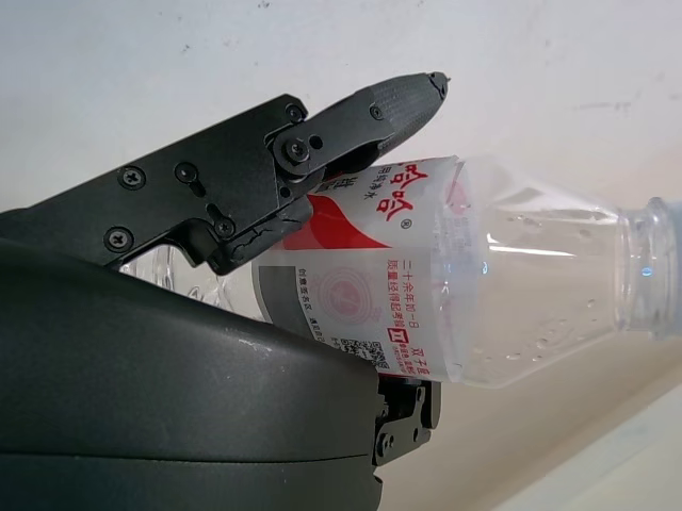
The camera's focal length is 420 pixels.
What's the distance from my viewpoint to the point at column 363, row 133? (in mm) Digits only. 92
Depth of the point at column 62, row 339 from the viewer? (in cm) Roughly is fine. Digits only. 5
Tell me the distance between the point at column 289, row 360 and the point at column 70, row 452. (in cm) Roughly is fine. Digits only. 3
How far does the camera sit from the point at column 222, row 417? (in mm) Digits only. 60
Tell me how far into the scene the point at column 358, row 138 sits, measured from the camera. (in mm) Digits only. 92
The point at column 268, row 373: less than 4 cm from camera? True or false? False
